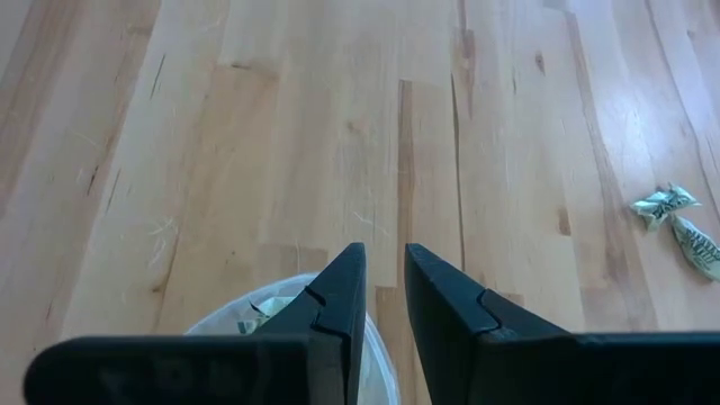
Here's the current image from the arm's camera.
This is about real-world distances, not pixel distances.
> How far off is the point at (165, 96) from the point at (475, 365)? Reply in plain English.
Somewhere around 246 mm.
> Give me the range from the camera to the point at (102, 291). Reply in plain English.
About 193 mm from the camera.
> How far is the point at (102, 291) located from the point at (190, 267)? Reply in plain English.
Roughly 45 mm.
